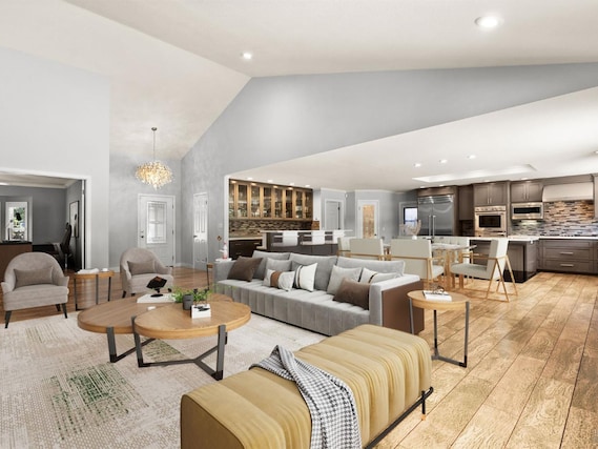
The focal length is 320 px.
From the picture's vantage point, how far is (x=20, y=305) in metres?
3.82

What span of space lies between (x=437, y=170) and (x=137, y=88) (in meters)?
6.33

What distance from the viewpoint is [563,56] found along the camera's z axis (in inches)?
113

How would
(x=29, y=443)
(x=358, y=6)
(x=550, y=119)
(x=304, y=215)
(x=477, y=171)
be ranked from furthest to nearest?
(x=304, y=215) > (x=477, y=171) > (x=550, y=119) > (x=358, y=6) > (x=29, y=443)

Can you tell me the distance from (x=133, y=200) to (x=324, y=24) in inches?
295

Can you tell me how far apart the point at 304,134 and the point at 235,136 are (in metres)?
2.31

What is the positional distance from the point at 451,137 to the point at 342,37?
7.06 feet

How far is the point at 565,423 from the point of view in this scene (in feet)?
6.44

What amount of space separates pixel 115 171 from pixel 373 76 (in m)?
7.03

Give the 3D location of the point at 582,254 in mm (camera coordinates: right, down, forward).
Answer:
(6405, 689, 7391)

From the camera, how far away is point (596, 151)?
5.18 metres

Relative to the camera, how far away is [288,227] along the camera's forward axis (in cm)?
1046

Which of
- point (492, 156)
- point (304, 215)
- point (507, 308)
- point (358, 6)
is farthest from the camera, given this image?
point (304, 215)

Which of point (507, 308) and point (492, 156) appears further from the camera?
point (492, 156)

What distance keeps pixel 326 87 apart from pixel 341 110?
23.2 inches

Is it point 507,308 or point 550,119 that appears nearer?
point 550,119

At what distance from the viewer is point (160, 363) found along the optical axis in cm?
274

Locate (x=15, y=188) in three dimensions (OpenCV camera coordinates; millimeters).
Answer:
(-7597, -955, 8507)

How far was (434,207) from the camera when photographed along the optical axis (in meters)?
9.59

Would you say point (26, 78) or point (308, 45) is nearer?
point (308, 45)

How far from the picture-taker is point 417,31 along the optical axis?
282 cm

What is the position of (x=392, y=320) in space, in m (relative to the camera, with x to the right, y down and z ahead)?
(0.88, 0.91, 3.07)

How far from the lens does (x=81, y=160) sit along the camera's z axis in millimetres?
5458
